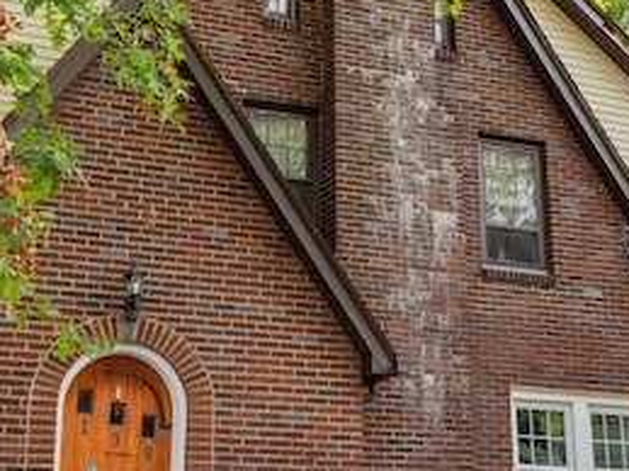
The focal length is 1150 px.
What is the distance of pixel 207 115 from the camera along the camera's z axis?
10.3 meters

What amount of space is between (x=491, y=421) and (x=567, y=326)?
146cm

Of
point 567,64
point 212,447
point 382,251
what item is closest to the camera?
point 212,447

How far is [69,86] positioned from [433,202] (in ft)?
13.1

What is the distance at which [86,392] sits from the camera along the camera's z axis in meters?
9.56

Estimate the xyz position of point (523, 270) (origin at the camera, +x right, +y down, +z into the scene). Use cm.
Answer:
(223, 38, 1237)

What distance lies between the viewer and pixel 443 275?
458 inches

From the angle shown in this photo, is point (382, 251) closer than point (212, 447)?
No

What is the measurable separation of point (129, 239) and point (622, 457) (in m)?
5.87

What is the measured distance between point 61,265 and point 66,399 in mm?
1108

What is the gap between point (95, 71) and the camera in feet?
32.6

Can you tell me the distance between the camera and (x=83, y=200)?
969 cm

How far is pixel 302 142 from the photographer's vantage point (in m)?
12.1

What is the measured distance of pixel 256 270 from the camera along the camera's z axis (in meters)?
10.2

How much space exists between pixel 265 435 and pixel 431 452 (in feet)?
6.47

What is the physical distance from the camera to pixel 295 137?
39.7 feet

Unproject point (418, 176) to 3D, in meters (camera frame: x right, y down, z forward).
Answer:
(1.07, -0.61, 11.82)

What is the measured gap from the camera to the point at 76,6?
568 cm

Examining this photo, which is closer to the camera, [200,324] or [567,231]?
[200,324]

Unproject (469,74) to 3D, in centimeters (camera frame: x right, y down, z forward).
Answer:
(173, -180, 1286)

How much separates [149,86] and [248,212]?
4.51 m

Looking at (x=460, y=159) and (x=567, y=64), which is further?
(x=567, y=64)

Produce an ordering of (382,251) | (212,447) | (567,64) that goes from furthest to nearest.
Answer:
(567,64)
(382,251)
(212,447)
